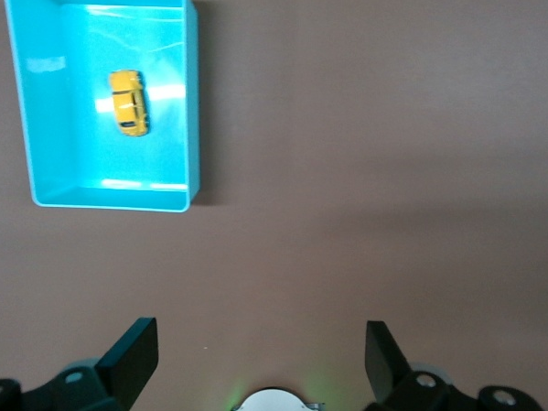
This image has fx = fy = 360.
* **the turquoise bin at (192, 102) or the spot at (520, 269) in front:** the turquoise bin at (192, 102)
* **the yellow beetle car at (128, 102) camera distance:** 0.574 m
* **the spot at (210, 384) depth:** 0.729 m
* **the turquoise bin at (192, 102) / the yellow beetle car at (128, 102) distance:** 0.110 m
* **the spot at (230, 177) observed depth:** 0.627 m
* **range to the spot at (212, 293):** 0.680 m
